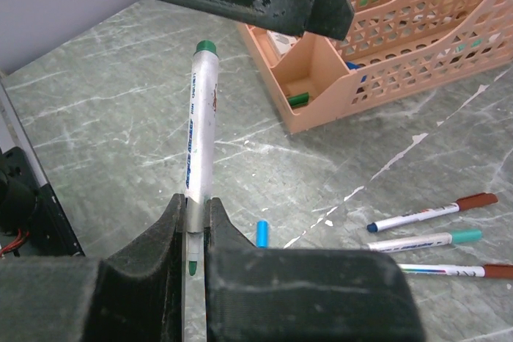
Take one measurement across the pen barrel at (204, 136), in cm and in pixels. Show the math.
True size ~ 1.2 cm
Opposite edges: (189, 136), (214, 137)
Size in pixels = sqrt((214 - 189)**2 + (137 - 136)**2) = 25 px
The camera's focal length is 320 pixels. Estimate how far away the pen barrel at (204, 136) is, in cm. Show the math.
Depth = focal length * true size / size in pixels = 320 * 1.2 / 25 = 15.4 cm
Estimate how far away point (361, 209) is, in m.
0.367
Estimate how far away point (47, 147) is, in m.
0.467
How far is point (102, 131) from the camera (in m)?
0.465
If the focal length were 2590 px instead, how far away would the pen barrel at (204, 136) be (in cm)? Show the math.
Depth = focal length * true size / size in pixels = 2590 * 1.2 / 25 = 124.3 cm
